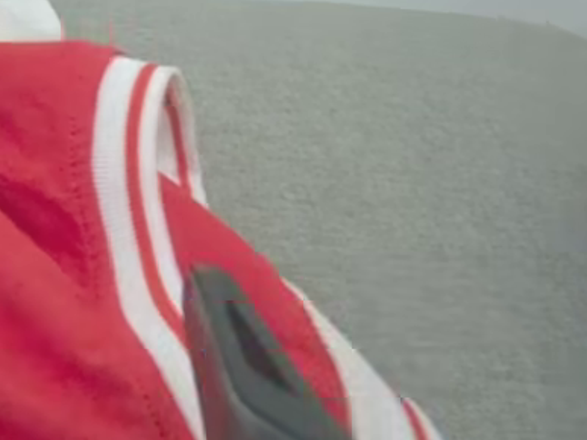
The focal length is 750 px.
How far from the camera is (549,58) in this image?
421 mm

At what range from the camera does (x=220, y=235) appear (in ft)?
0.57

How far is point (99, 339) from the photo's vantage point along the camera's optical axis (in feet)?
0.48

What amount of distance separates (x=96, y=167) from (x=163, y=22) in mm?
178

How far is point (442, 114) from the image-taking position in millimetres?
323

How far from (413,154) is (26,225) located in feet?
0.51

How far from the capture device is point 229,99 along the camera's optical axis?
0.946 ft

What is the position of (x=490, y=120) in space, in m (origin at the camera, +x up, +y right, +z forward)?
(0.038, 0.074, 0.330)

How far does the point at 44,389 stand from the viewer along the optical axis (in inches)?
5.48

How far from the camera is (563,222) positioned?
282 millimetres

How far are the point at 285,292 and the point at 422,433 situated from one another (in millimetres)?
39

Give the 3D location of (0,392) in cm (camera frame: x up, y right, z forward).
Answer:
(-3.4, -5.6, 13.6)

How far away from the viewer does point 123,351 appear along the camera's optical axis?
14.5cm

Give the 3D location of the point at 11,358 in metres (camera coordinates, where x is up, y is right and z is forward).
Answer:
(-0.028, -0.056, 0.143)

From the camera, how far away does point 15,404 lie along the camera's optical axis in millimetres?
135
